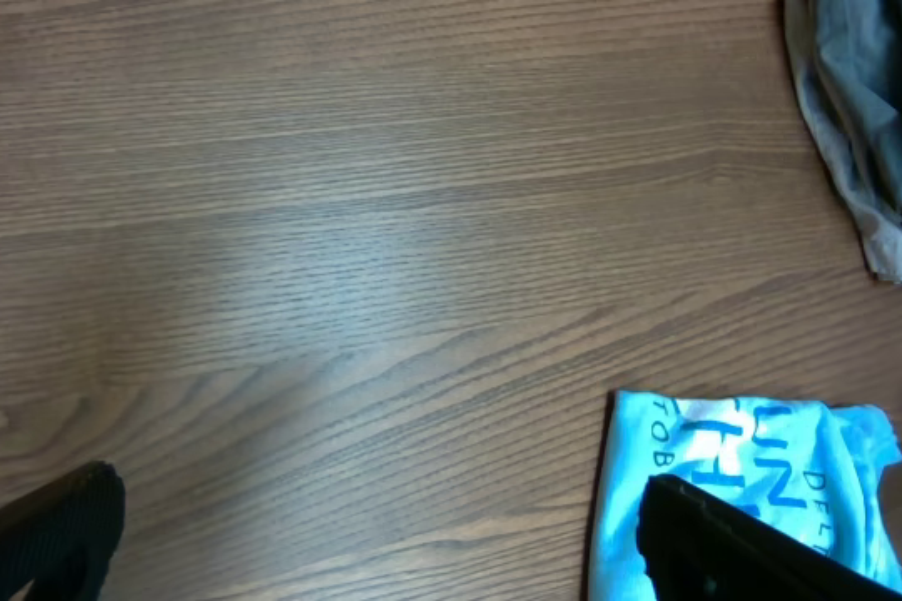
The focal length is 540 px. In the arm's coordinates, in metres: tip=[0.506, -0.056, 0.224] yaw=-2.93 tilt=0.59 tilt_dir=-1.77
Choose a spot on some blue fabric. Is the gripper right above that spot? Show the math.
Blue fabric: pixel (789, 458)
Going straight down, the gripper lands at: (278, 387)
Error right in the image ≈ 0.340 m
Error up in the image ≈ -0.047 m
Image right, in the arm's axes = (cos(yaw), sin(yaw)) = (cos(-2.93), sin(-2.93)) = (-0.978, -0.210)
Image up, in the arm's axes = (-sin(yaw), cos(yaw)) = (0.210, -0.978)
Move = error right · image right + error up · image up = 0.340 · (-0.978, -0.210) + (-0.047) · (0.210, -0.978) = (-0.342, -0.025) m
New position = tip + move = (0.506, -0.056) + (-0.342, -0.025) = (0.164, -0.081) m
Length of the move = √((-0.342)² + (-0.025)²) = 0.343 m
Lined up (within 0.02 m)? 0.343 ≥ 0.02, so no
